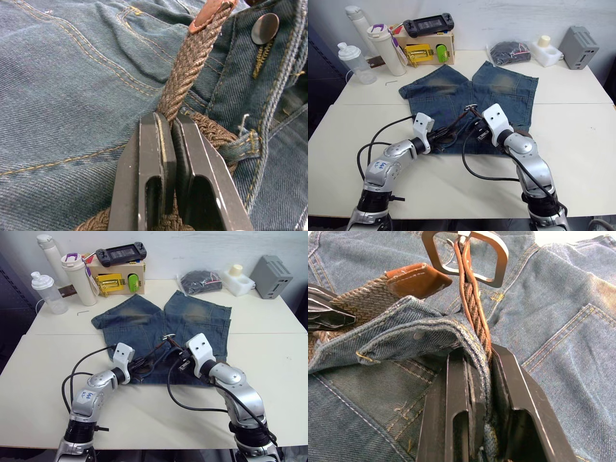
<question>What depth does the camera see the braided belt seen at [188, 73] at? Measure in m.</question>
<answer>approx. 0.08 metres</answer>
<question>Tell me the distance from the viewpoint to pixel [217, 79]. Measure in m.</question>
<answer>approx. 0.13 metres</answer>
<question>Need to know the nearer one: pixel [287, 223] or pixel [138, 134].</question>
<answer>pixel [138, 134]</answer>
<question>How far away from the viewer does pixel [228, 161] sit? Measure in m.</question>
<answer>approx. 0.09 metres</answer>
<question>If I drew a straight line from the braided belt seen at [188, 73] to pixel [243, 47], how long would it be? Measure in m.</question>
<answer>approx. 0.06 metres</answer>
